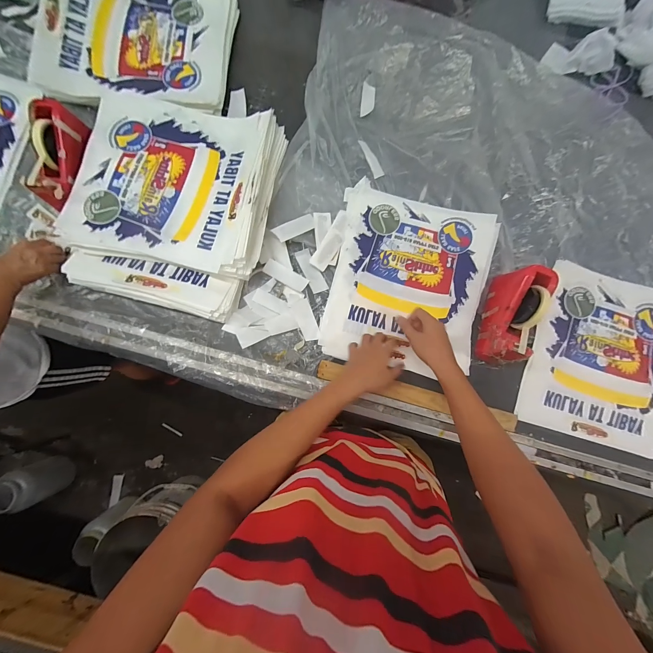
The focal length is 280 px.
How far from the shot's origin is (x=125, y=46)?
25.52 inches

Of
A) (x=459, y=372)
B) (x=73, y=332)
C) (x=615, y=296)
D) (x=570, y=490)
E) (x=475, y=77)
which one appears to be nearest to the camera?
(x=459, y=372)

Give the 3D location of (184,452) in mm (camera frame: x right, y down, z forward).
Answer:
(-697, 616, 1371)

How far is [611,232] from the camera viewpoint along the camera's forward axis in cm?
67.8

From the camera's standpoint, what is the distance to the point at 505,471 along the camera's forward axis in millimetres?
371

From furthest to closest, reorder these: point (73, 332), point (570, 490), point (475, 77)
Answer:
point (570, 490) → point (475, 77) → point (73, 332)

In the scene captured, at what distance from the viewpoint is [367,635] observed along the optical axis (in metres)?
0.20

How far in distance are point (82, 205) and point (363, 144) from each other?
0.60m

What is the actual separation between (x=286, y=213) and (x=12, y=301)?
561 millimetres

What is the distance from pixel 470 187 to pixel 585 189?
0.32 meters

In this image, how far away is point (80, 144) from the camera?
588 mm

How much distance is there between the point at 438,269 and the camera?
64.4cm

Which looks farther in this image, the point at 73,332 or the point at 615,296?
the point at 615,296

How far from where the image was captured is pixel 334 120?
0.67 meters

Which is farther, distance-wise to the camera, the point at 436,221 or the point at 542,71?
the point at 542,71

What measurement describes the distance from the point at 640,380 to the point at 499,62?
0.85 metres

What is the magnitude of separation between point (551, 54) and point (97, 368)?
154.6 centimetres

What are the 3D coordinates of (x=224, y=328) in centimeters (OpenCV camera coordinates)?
(-22.1, 0.3, 60.8)

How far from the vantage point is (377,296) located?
0.63 metres

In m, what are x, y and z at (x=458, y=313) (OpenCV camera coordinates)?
(0.300, -0.030, 0.635)

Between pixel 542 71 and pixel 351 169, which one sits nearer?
pixel 351 169

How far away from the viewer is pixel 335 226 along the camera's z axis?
2.101 feet

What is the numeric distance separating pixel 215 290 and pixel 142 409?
107.7 centimetres
